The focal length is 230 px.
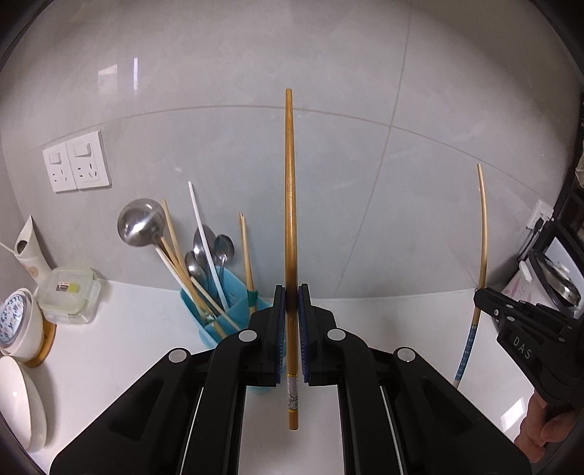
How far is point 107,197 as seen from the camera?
26.6 centimetres

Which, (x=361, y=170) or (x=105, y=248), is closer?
(x=361, y=170)

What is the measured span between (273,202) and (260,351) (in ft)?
0.793

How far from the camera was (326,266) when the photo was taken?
14.93 inches

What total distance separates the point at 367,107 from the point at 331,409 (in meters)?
0.420

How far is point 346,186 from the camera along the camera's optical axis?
11.15 inches

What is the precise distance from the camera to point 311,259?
367 mm

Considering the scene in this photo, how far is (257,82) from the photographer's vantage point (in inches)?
7.70

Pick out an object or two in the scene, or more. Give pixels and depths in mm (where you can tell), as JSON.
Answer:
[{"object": "dark-wood chopstick", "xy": [289, 200], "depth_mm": 131}, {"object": "ladle", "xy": [140, 222], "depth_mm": 218}, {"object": "blue utensil holder", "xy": [204, 329], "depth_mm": 238}, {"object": "glossy white counter", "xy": [128, 346], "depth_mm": 300}, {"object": "lidded plastic container", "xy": [69, 295]}]

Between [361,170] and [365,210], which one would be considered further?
[365,210]

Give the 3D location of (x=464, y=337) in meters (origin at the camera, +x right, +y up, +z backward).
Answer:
(0.410, -0.226, -0.370)

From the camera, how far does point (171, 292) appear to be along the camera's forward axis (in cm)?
40.8

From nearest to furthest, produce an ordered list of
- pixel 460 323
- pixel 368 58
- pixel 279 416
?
pixel 368 58
pixel 279 416
pixel 460 323

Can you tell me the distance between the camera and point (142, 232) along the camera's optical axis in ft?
0.712

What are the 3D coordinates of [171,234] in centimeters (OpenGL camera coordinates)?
(-13.9, 0.7, -24.0)

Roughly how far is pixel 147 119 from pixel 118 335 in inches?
14.89

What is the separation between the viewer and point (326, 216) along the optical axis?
0.313 m

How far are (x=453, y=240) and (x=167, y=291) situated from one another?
586 millimetres
